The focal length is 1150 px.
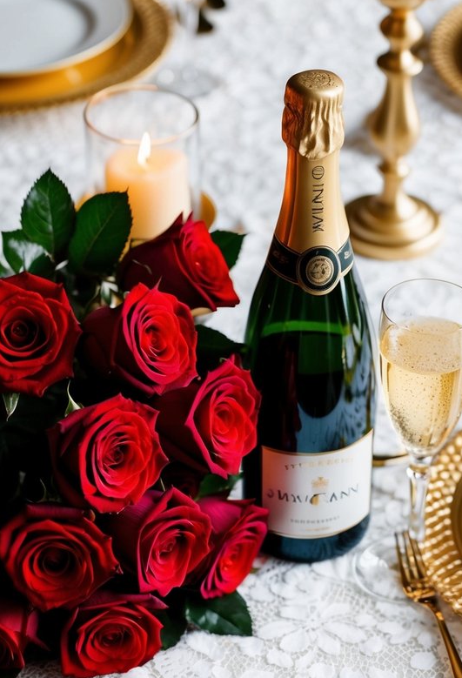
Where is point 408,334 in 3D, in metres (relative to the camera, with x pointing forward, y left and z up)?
(0.83, -0.13, 0.00)

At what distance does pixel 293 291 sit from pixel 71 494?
247 millimetres

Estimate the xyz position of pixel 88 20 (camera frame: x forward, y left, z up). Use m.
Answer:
(1.52, 0.19, 0.42)

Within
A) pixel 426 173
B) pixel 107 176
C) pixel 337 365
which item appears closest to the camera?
pixel 337 365

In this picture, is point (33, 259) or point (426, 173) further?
point (426, 173)

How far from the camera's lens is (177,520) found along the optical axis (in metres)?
0.80

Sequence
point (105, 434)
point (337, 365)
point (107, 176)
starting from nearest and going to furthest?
point (105, 434) < point (337, 365) < point (107, 176)

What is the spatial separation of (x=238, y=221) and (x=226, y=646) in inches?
20.9

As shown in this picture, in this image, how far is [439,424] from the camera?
32.5 inches

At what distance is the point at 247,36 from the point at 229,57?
2.5 inches

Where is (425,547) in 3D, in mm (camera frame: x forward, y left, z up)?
(907, -153, -165)

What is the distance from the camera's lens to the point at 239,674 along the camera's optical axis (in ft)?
2.76

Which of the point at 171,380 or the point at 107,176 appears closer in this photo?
the point at 171,380

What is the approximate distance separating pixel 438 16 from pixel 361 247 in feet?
1.60

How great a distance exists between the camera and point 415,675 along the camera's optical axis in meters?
0.83

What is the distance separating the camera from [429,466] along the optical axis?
0.90 metres

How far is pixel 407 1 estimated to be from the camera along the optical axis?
1.13 metres

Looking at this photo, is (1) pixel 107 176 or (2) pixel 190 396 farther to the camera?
(1) pixel 107 176

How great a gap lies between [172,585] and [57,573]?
0.28 feet

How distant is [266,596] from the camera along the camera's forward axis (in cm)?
90

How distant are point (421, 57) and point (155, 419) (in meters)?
0.85

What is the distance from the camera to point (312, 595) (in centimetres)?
90

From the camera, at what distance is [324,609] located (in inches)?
34.9
